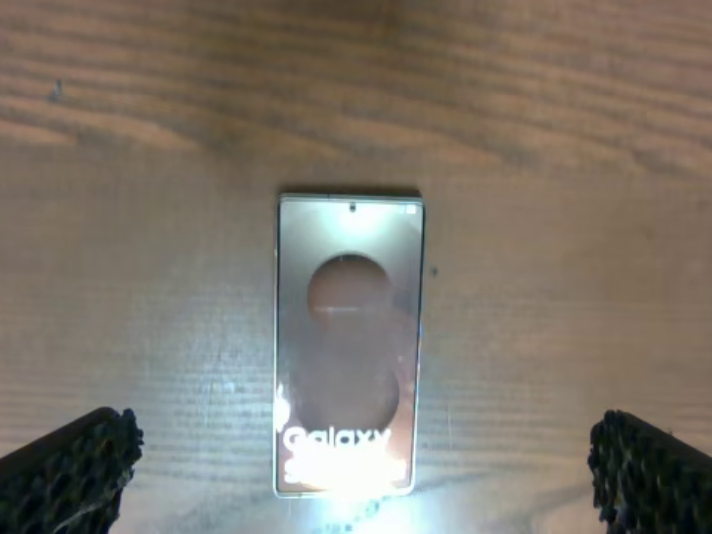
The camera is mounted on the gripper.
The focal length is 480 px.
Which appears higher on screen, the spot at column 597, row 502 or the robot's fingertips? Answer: the robot's fingertips
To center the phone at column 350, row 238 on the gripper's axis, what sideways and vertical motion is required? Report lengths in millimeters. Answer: 7 millimeters left, then 23 millimeters down
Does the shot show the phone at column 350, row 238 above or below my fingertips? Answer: above
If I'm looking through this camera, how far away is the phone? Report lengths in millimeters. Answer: 246 millimeters
